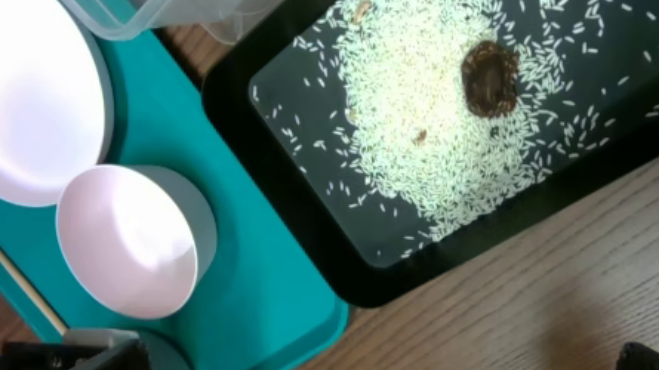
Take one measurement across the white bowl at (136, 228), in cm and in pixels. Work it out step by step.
Real size ≈ 12.0 cm
Opposite edges: (59, 241), (215, 241)
Apparent size = 215 - 59 = 156 px
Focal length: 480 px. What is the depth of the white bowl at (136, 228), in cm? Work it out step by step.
Distance = focal length × real size / apparent size = 480 × 12.0 / 156 = 36.9 cm
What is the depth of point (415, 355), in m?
0.37
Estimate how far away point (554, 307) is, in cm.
33.1
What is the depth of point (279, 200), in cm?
32.1
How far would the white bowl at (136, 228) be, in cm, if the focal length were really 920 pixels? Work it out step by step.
Distance = focal length × real size / apparent size = 920 × 12.0 / 156 = 70.8 cm
